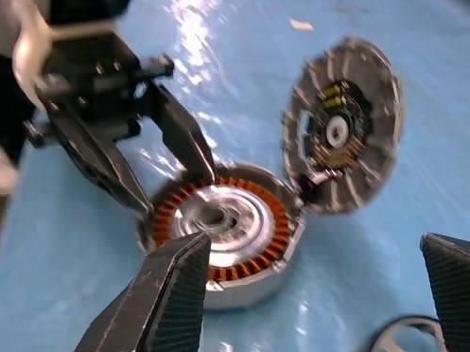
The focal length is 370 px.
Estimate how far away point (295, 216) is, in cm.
22.1
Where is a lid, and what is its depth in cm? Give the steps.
Location: (342, 118)
Edge pixels: (342, 43), (342, 212)
Apparent size = 212 − 43 = 169 px
True size ≈ 8.9 cm
Depth = focal length × true size / apparent size = 370 × 8.9 / 169 = 19.5 cm
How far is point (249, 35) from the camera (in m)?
0.474
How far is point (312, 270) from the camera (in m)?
0.234
